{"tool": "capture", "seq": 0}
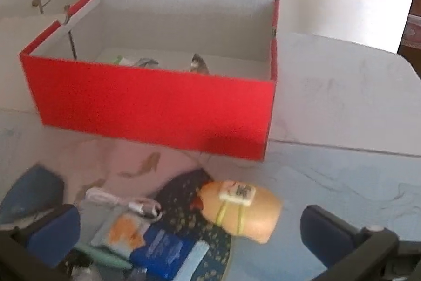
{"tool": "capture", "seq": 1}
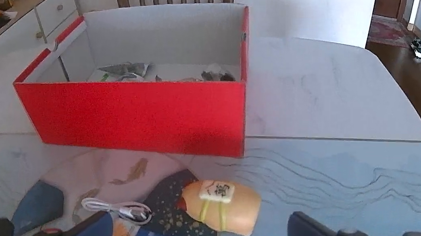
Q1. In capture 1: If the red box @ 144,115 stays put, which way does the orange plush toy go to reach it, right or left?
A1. left

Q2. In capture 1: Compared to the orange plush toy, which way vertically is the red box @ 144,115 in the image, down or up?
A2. up

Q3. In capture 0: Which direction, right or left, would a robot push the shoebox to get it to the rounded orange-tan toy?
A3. right

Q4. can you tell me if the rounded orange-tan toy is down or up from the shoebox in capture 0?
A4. down

